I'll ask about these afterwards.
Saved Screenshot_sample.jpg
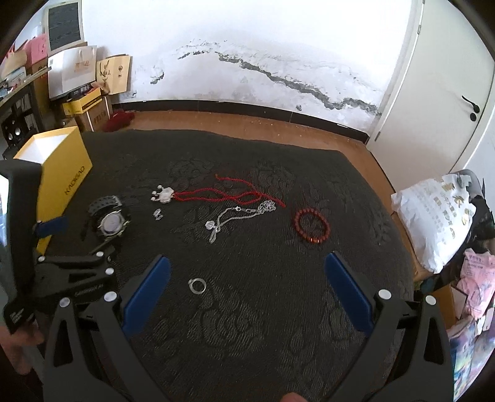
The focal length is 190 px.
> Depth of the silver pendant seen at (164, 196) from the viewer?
Roughly 290 mm.
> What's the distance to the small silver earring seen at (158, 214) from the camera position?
Roughly 270 mm.
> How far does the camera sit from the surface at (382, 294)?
Roughly 63 mm.
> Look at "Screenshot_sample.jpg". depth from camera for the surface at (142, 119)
Roughly 1315 mm.
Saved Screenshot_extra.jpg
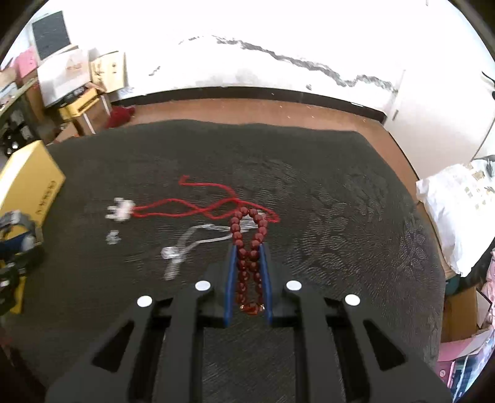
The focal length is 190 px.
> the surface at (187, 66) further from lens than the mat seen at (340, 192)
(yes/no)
Yes.
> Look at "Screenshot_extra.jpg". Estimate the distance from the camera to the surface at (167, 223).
Roughly 209 mm.
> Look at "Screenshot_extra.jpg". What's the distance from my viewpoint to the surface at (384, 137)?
Roughly 1186 mm.
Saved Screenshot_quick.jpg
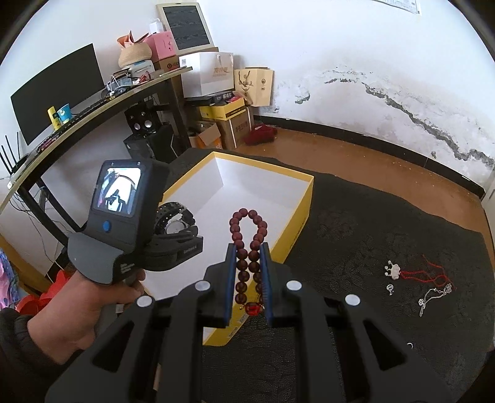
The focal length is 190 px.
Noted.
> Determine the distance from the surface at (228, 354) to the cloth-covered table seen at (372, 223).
Roughly 384 mm.
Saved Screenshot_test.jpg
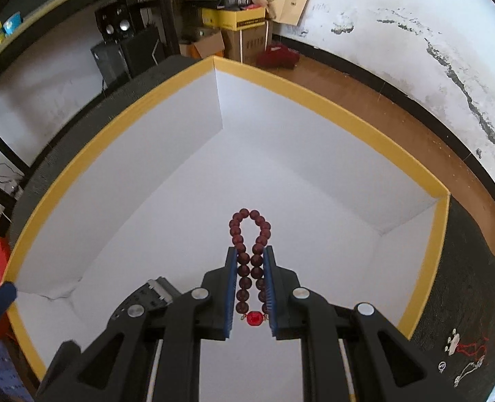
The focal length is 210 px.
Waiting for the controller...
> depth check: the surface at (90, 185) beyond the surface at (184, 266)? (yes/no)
No.
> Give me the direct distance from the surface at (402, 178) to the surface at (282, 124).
Roughly 117 mm.
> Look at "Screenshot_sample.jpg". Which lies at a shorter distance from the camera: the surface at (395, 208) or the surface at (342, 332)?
The surface at (342, 332).
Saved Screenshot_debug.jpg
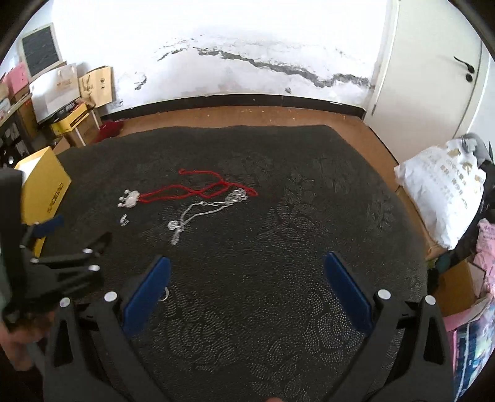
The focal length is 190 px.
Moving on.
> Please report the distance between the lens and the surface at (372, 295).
Roughly 65 mm.
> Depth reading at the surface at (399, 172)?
Roughly 579 mm.
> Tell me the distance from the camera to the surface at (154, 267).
Roughly 90 mm.
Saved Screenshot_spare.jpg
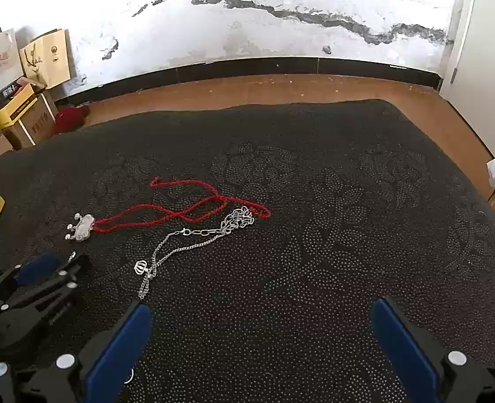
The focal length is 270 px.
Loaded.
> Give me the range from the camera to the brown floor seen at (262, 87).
Roughly 1344 mm.
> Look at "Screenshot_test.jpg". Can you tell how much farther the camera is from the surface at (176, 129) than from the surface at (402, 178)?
Roughly 64 mm.
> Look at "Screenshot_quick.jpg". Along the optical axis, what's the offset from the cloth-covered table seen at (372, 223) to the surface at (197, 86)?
Roughly 767 mm.
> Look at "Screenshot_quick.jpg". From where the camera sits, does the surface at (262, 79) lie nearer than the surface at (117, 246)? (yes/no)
No.
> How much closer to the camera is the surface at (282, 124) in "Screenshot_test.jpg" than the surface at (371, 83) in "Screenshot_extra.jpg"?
888 mm.
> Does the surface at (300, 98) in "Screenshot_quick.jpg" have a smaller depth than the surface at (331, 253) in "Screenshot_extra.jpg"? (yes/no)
No.
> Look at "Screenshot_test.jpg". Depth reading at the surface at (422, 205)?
Roughly 127 mm.
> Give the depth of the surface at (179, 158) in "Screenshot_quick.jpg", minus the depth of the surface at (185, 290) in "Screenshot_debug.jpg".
466 mm.
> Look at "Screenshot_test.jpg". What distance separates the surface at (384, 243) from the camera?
Roughly 180 mm.
